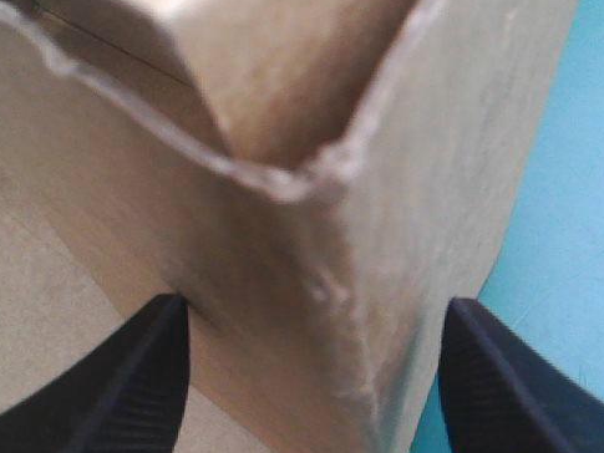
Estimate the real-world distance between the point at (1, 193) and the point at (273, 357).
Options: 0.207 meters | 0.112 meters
0.207 meters
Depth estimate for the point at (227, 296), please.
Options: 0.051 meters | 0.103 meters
0.103 meters
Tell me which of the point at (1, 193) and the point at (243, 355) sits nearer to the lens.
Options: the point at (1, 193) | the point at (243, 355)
the point at (243, 355)
